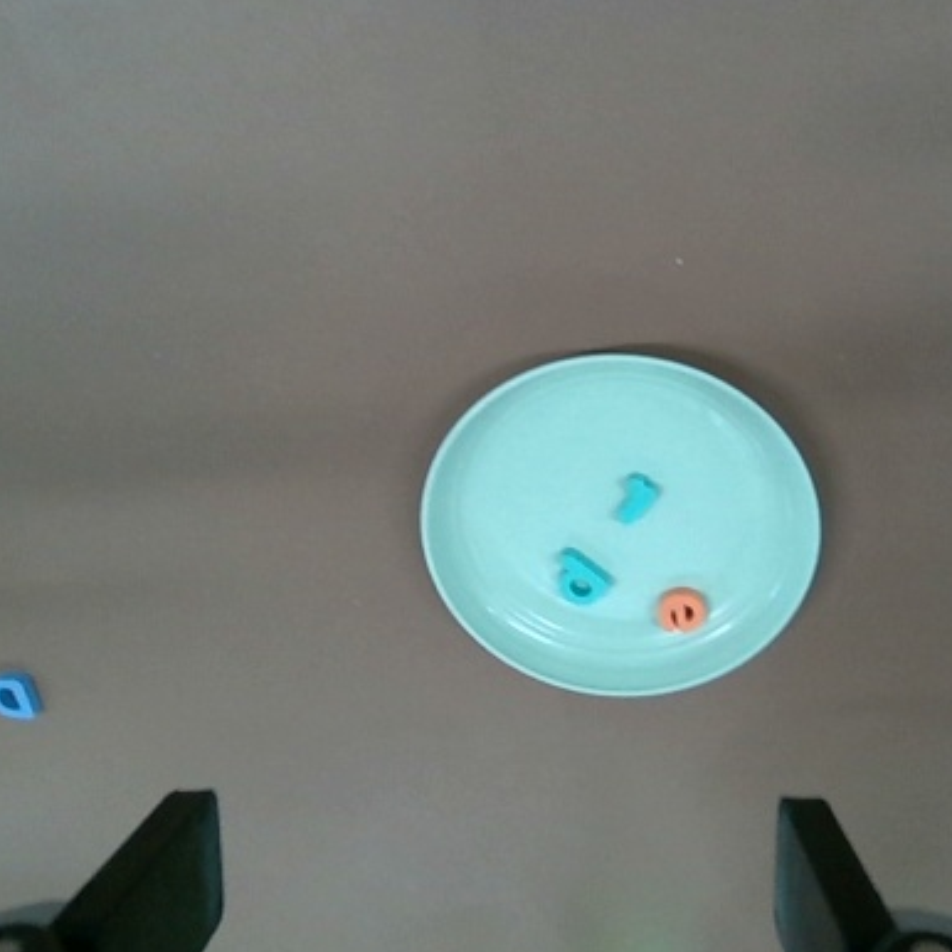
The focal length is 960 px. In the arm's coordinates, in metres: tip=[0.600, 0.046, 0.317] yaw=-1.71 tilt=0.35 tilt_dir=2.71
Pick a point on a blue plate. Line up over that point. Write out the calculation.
Blue plate: pixel (627, 467)
Where the gripper would land: (608, 306)
Offset right in the image ≈ 0.010 m
Offset up in the image ≈ -0.083 m
Image right, in the arm's axes = (cos(yaw), sin(yaw)) = (cos(-1.71), sin(-1.71)) = (-0.139, -0.990)
Image up, in the arm's axes = (-sin(yaw), cos(yaw)) = (0.990, -0.139)
Move = offset right · image right + offset up · image up = 0.010 · (-0.139, -0.990) + (-0.083) · (0.990, -0.139) = (-0.084, 0.002) m
Goal = tip + move = (0.600, 0.046) + (-0.084, 0.002) = (0.516, 0.048) m
Distance to move = √((-0.084)² + 0.002²) = 0.084 m
Already lined up (within 0.02 m)? 0.084 ≥ 0.02, so no
